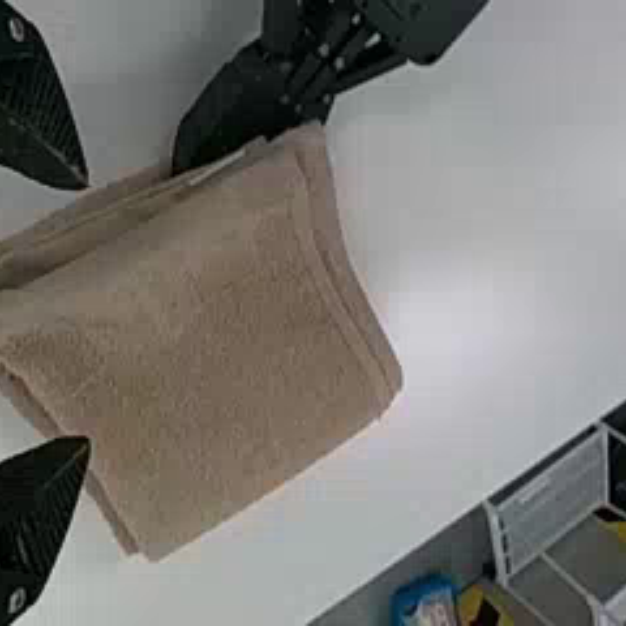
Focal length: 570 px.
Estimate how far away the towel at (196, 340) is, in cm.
30.1
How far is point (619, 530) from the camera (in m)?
2.12
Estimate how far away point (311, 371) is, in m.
0.34
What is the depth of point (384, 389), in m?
0.36
